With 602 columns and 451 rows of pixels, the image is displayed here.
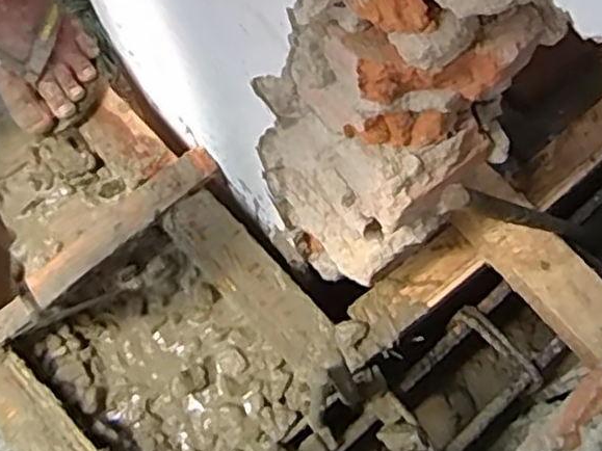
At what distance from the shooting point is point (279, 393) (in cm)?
69.6

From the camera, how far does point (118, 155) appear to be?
72.1cm

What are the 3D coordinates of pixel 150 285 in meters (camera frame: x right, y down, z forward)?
(-0.140, 0.055, 0.718)

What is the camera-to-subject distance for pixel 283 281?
68.0 centimetres

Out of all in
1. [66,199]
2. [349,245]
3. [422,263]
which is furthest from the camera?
[66,199]

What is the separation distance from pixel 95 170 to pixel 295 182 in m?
0.264

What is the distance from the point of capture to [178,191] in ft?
2.277

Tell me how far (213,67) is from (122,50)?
0.242 meters

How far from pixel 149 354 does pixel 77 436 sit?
9.3cm

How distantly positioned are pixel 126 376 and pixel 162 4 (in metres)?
0.354

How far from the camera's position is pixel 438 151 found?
44.0 centimetres

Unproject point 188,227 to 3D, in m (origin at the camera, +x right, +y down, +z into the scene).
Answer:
(-0.103, 0.001, 0.699)

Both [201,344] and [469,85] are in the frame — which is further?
[201,344]

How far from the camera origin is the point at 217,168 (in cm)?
71.1

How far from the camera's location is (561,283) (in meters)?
0.643

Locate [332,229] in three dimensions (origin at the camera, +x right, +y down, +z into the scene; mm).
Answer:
(25, 3, 584)

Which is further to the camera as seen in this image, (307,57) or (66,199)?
(66,199)

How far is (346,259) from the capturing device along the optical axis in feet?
1.922

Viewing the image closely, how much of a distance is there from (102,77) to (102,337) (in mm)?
248

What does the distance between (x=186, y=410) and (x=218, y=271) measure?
0.130 m

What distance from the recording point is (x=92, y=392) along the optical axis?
69.3cm

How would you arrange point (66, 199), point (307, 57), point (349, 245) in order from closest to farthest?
point (307, 57)
point (349, 245)
point (66, 199)
